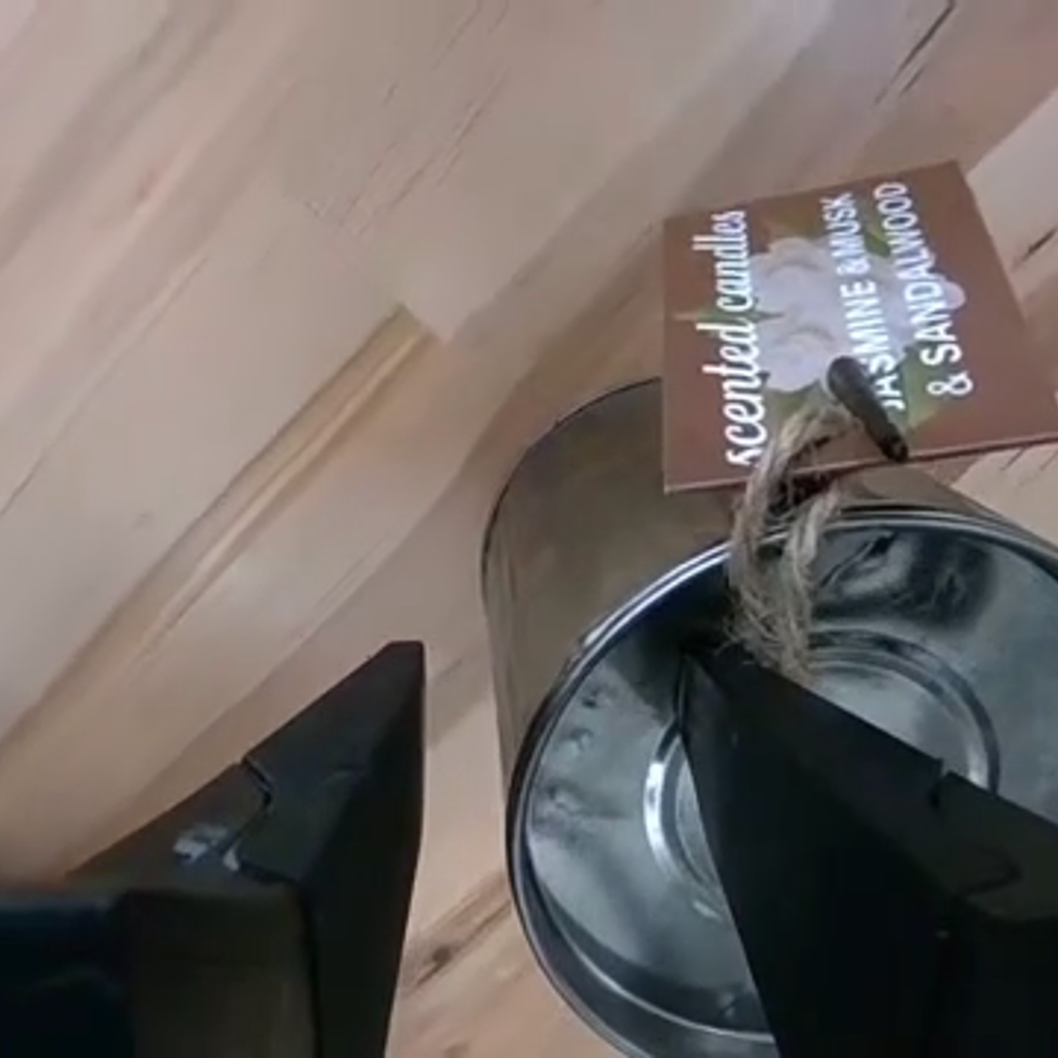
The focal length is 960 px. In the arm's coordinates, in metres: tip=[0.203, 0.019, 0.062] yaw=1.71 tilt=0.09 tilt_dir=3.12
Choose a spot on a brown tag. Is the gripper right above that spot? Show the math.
Brown tag: at (780, 318)
Where the gripper would land: (560, 702)
Error right in the picture: about 0.022 m
Error up in the picture: about 0.043 m
Picture right, in the arm's axes = (cos(yaw), sin(yaw)) = (cos(1.71), sin(1.71)) = (-0.139, 0.990)
Picture up, in the arm's axes = (-sin(yaw), cos(yaw)) = (-0.990, -0.139)
Move = error right * picture right + error up * picture up = 0.022 * (-0.139, 0.990) + 0.043 * (-0.990, -0.139) = (-0.046, 0.016) m
New position = tip + move = (0.203, 0.019) + (-0.046, 0.016) = (0.157, 0.035) m
Distance to move = sqrt((-0.046)^2 + 0.016^2) = 0.049 m
Lined up (within 0.02 m)? 0.049 >= 0.02, so no
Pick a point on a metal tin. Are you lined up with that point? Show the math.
Metal tin: at (983, 648)
Where the gripper would land: (560, 702)
Error right in the picture: about 0.047 m
Error up in the picture: about 0.008 m
Picture right, in the arm's axes = (cos(yaw), sin(yaw)) = (cos(1.71), sin(1.71)) = (-0.139, 0.990)
Picture up, in the arm's axes = (-sin(yaw), cos(yaw)) = (-0.990, -0.139)
Move = error right * picture right + error up * picture up = 0.047 * (-0.139, 0.990) + 0.008 * (-0.990, -0.139) = (-0.014, 0.045) m
New position = tip + move = (0.203, 0.019) + (-0.014, 0.045) = (0.189, 0.064) m
Distance to move = sqrt((-0.014)^2 + 0.045^2) = 0.047 m
Lined up (within 0.02 m)? 0.047 >= 0.02, so no
